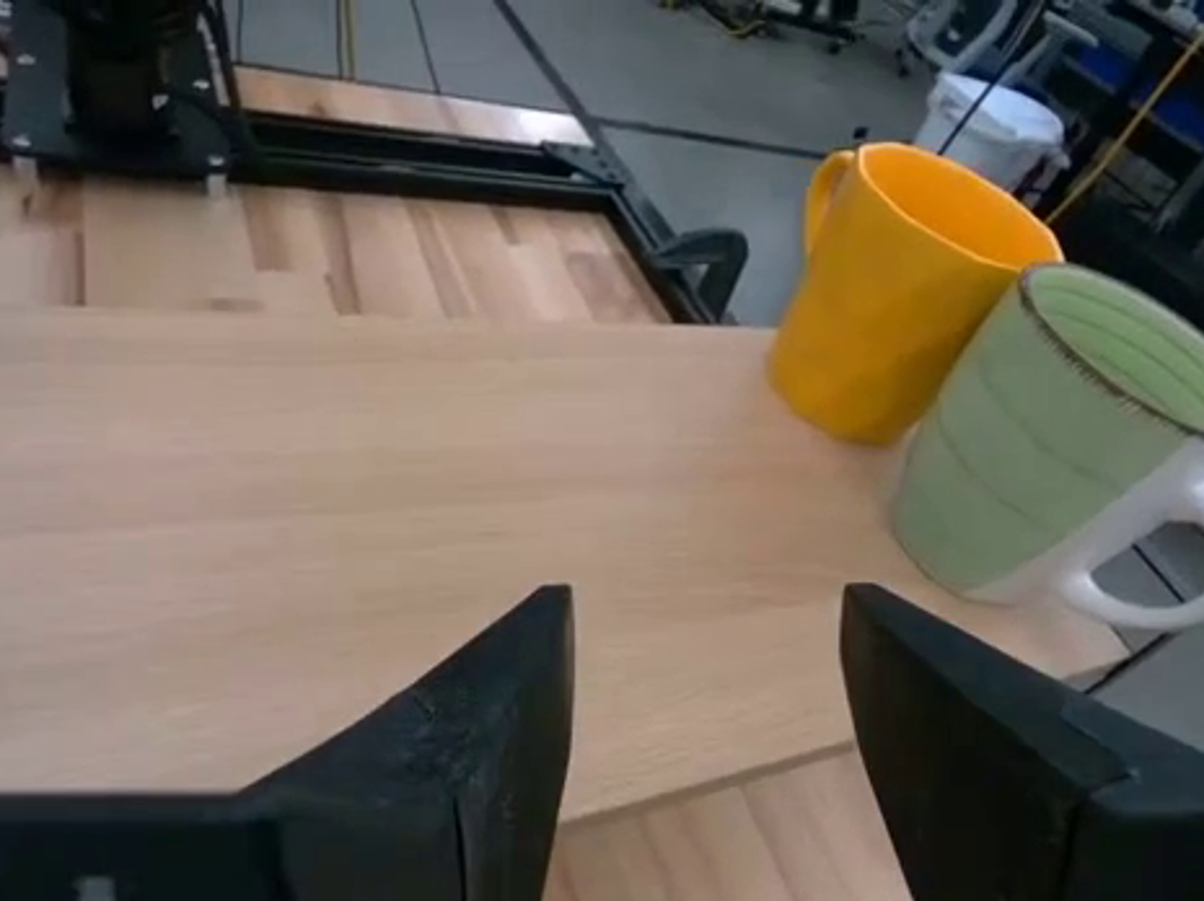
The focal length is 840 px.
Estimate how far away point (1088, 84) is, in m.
3.217
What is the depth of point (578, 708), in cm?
23.2
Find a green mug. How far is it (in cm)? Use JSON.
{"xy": [1091, 425], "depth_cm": 24.8}
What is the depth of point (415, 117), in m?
0.763
